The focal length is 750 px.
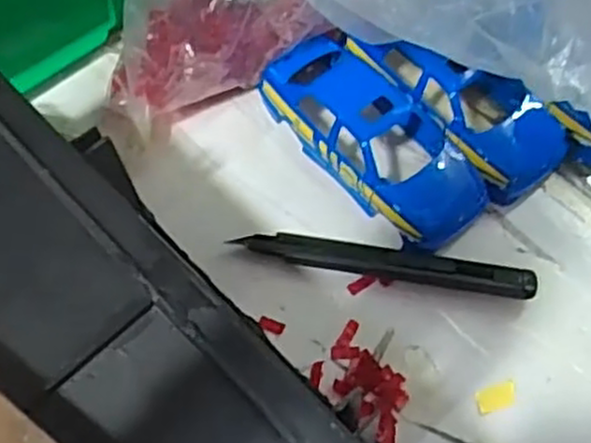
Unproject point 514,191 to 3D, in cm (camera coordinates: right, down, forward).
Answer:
(11.1, -1.5, 37.4)

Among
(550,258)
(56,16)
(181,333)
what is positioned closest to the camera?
(181,333)

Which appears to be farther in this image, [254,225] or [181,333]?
[254,225]

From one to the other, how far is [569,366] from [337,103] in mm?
164

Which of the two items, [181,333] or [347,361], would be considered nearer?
[181,333]

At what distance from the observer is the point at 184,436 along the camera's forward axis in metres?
0.237

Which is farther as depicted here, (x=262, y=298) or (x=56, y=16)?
(x=56, y=16)

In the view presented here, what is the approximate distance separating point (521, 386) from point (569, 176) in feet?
0.390

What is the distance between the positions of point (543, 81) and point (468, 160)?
0.332ft

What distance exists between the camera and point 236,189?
38.2 centimetres

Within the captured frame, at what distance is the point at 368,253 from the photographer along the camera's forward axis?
0.362 m

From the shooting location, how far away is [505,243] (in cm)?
36.7

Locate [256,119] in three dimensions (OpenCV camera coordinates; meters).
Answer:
(-0.021, -0.056, 0.409)

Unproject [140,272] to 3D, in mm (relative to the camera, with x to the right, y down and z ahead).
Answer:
(-54, 18, 261)

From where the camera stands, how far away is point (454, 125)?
37.2cm

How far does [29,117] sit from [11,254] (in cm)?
6.1

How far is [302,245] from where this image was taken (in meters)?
0.362

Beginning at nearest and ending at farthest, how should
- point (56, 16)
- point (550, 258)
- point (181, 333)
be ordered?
1. point (181, 333)
2. point (550, 258)
3. point (56, 16)

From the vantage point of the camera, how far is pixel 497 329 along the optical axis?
0.346m

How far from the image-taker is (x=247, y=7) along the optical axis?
35.2 centimetres

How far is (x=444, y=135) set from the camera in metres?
0.373

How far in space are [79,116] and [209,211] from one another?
97mm

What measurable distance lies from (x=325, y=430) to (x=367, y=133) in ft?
0.538
